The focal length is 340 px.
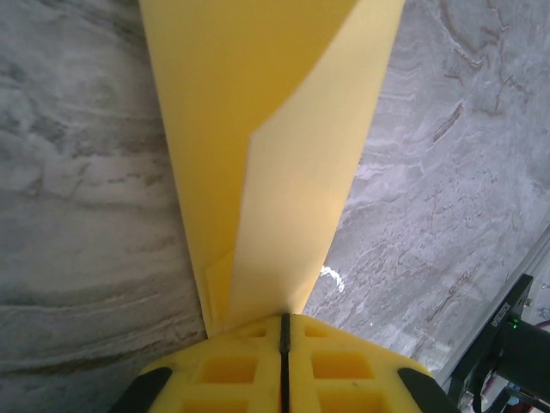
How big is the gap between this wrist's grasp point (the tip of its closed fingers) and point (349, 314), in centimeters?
3.7

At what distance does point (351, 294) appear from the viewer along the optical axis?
11.8 cm

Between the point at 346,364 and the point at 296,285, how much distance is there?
23 mm

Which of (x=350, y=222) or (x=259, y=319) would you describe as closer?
(x=259, y=319)

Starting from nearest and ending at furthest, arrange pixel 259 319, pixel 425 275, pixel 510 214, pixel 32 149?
pixel 32 149 < pixel 259 319 < pixel 425 275 < pixel 510 214

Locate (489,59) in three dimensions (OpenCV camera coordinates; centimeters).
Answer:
(8.8, -6.2, 14.0)

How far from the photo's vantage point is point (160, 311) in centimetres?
6.6

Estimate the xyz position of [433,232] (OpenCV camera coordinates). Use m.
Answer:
(0.071, 0.012, 0.154)

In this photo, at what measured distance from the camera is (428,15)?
99 millimetres

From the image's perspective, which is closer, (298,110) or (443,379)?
(298,110)

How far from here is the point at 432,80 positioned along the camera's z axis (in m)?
0.112

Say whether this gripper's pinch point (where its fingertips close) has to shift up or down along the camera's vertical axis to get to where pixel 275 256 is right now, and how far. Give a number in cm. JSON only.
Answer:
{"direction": "up", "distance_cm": 2.4}

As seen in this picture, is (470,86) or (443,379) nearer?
(470,86)

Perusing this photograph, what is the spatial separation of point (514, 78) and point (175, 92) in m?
0.186

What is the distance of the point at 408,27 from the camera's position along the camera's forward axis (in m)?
0.094

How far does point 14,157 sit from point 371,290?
4.56 inches

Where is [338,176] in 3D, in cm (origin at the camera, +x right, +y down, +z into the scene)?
(1.3, -0.7, 7.7)

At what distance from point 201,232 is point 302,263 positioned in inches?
1.16

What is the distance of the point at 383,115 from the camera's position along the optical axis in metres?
0.098

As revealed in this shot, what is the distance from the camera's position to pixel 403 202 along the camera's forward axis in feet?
0.408

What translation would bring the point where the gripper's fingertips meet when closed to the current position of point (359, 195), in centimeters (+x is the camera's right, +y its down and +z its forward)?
(2.3, -3.8, 1.0)

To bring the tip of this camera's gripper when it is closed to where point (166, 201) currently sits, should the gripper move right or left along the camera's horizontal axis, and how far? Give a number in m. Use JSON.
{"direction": "left", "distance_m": 0.021}

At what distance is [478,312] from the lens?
284 mm

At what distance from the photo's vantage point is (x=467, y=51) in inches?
4.85

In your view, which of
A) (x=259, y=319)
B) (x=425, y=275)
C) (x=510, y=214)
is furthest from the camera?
(x=510, y=214)

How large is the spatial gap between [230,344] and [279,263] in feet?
0.066

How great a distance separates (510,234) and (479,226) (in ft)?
0.344
